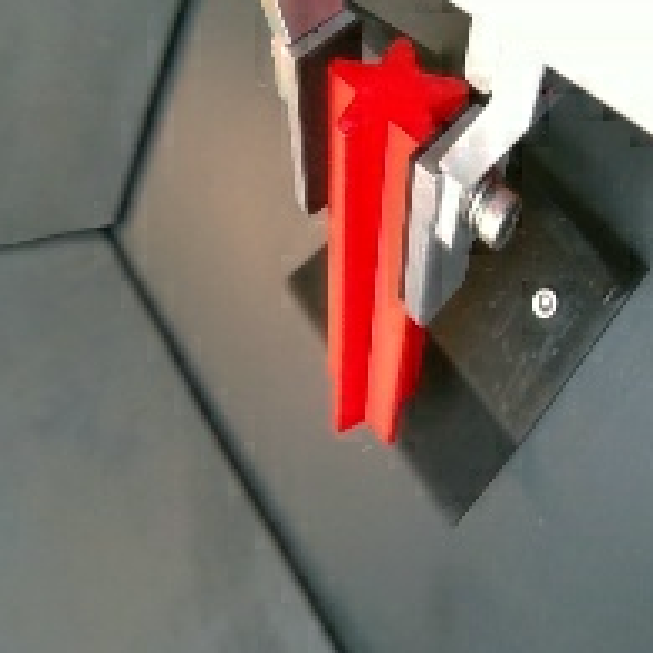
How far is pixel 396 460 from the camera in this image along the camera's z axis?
0.910 feet

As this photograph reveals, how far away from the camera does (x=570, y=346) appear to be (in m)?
0.212

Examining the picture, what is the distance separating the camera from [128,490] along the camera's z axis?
346 millimetres

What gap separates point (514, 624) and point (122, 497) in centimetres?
24.5

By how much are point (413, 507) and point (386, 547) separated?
27mm

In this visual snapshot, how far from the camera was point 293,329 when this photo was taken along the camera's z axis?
0.314m

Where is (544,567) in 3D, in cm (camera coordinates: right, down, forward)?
(10.0, 8.3, 23.3)

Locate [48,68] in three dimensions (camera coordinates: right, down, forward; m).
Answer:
(-0.186, -0.130, 0.359)

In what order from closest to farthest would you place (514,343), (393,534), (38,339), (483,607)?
(514,343)
(483,607)
(393,534)
(38,339)

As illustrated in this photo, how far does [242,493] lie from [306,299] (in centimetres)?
12.7

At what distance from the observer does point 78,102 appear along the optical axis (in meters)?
0.369

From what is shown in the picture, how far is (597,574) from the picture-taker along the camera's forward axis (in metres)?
0.219

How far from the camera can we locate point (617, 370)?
208 mm

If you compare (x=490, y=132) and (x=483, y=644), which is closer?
(x=490, y=132)

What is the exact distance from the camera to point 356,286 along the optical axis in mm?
147

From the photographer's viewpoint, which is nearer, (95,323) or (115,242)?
(95,323)

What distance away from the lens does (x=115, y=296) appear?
1.304 feet

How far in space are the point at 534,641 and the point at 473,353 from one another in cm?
10.7

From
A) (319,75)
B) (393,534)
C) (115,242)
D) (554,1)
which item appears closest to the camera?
(554,1)

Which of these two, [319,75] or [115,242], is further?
[115,242]

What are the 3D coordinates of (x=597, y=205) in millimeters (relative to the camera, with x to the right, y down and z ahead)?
(111, -37, 208)

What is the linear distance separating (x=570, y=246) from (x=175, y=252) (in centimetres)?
28.4

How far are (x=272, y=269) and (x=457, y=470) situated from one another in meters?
0.149
